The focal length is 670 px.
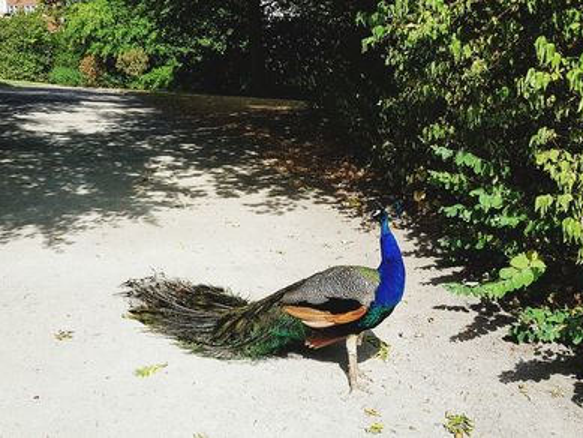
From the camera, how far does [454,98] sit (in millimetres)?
7244

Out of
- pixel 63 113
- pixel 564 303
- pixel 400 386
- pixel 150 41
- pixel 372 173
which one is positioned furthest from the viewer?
pixel 150 41

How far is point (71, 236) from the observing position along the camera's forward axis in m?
8.43

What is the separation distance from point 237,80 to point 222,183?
13675 millimetres

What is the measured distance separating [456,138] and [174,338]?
4055 millimetres

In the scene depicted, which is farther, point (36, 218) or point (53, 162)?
point (53, 162)

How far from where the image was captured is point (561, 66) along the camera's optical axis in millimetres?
5889

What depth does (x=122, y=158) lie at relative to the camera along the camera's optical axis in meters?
12.3

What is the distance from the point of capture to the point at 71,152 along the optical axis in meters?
12.6

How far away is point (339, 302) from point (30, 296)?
3399mm

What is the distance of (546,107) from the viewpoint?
5.85 m

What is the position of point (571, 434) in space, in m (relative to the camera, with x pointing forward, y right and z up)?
(4.61, 1.99, -1.53)

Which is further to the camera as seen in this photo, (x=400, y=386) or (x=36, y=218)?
(x=36, y=218)

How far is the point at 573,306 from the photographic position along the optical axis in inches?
243

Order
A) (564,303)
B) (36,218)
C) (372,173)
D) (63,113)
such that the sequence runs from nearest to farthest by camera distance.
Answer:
(564,303)
(36,218)
(372,173)
(63,113)

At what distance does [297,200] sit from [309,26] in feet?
26.2

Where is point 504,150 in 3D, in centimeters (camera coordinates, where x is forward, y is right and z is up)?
(659, 214, 69)

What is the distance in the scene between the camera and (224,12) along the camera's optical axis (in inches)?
760

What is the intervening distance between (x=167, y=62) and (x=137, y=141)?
52.4 ft

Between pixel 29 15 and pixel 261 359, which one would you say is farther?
pixel 29 15

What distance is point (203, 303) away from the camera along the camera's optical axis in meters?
5.80

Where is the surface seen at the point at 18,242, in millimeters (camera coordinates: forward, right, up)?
(8154, -3252, -278)

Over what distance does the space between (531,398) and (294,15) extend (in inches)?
558
